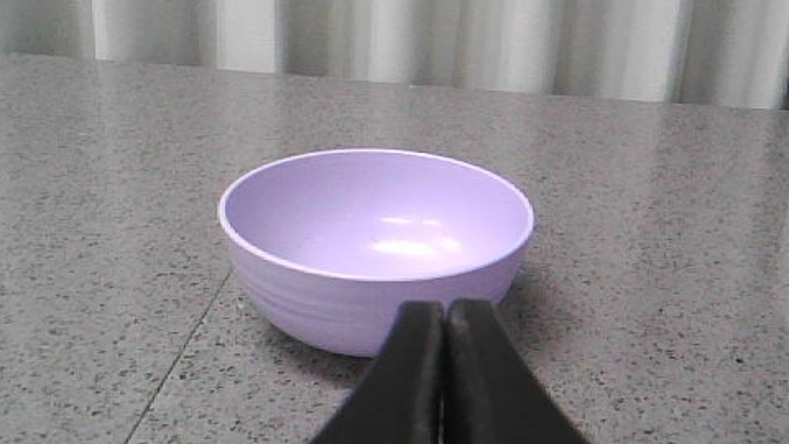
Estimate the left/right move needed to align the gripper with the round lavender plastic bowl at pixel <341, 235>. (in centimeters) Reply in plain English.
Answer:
Taken left-right from the claw, the round lavender plastic bowl at pixel <341, 235> is located 5.0 centimeters to the left.
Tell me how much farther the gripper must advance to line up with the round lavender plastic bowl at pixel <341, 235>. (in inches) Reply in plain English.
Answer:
The remaining forward travel before the fingers are even with the round lavender plastic bowl at pixel <341, 235> is 10.2 inches.
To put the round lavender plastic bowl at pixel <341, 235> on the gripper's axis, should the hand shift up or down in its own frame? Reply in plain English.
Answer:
For pointing at the round lavender plastic bowl at pixel <341, 235>, the required vertical shift in the end effector's frame is down.
